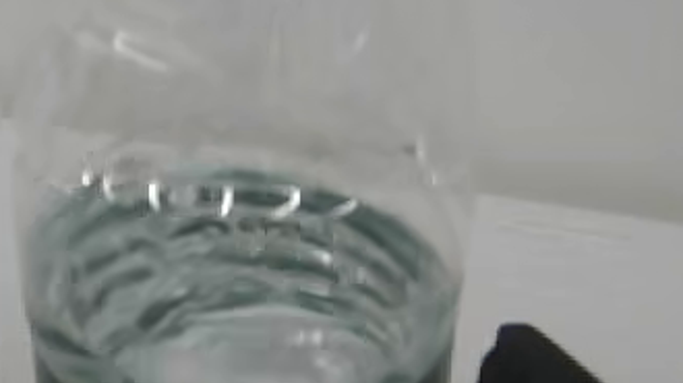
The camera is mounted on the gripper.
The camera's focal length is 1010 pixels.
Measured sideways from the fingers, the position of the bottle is 8 millimetres right.
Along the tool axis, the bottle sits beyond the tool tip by 225 millimetres.
